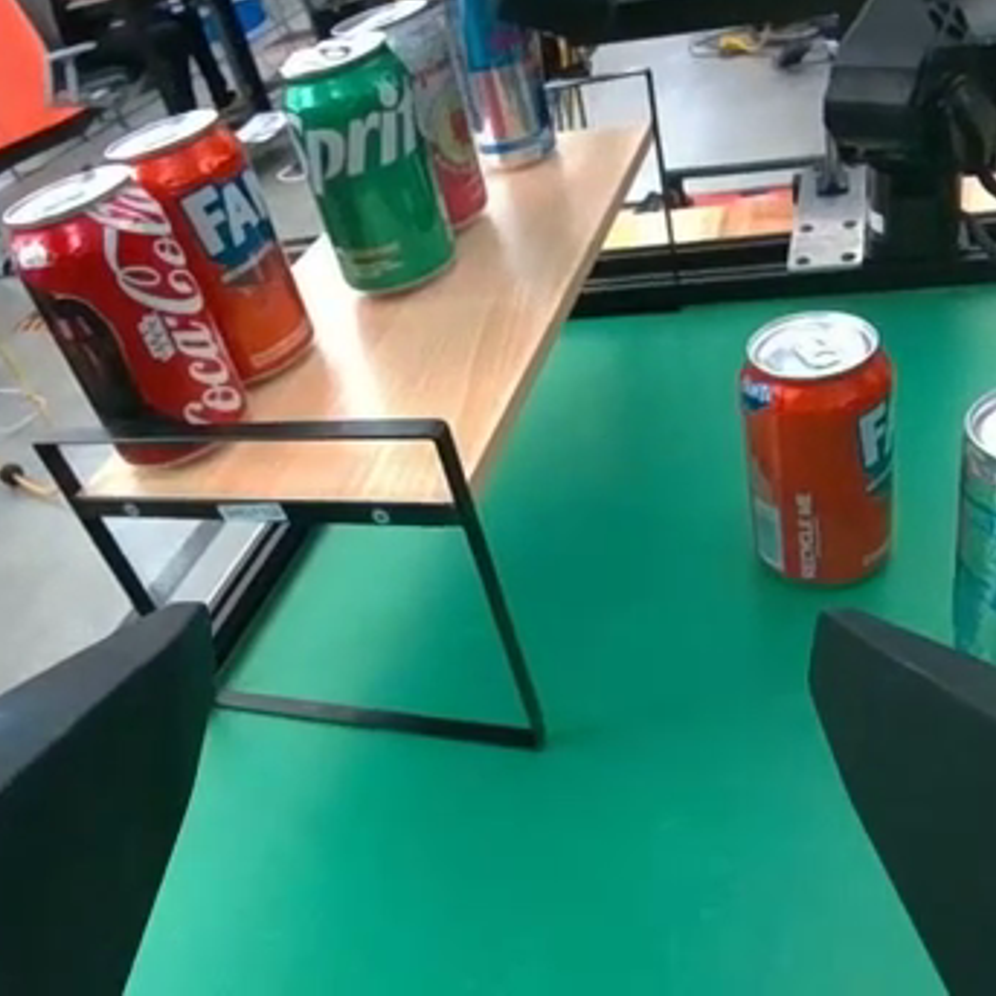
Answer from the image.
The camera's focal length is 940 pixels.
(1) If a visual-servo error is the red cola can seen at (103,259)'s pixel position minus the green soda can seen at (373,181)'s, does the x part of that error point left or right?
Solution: Left.
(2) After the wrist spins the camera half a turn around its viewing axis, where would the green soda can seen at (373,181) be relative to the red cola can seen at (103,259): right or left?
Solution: Left.
